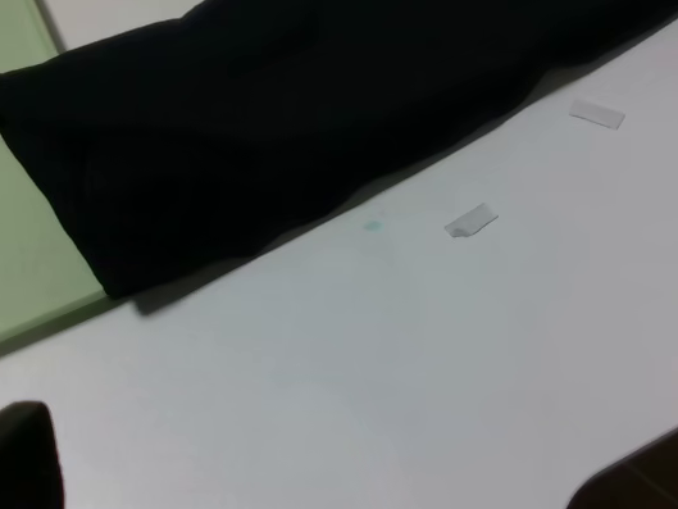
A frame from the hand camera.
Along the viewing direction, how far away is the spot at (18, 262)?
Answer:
41.2 centimeters
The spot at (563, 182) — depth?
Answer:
43.6 centimeters
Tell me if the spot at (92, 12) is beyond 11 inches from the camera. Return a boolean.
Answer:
true
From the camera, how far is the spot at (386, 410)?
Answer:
36.9 centimeters
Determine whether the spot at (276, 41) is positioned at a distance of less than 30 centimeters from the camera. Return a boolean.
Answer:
false
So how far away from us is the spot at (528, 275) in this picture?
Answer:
40.6 centimeters
